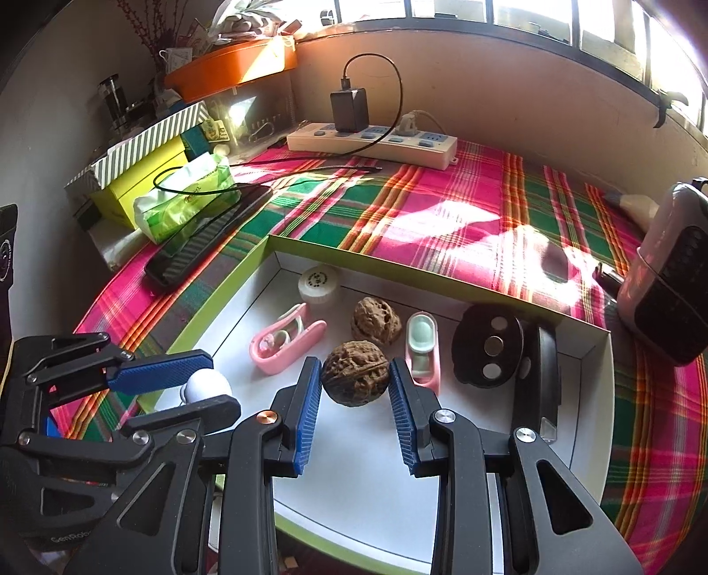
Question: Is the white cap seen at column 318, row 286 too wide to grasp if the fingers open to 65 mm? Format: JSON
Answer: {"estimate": false}

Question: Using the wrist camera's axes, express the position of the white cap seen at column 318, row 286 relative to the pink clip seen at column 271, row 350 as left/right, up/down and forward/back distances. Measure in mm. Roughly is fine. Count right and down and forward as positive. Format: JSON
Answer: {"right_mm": 26, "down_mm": -38, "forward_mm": 19}

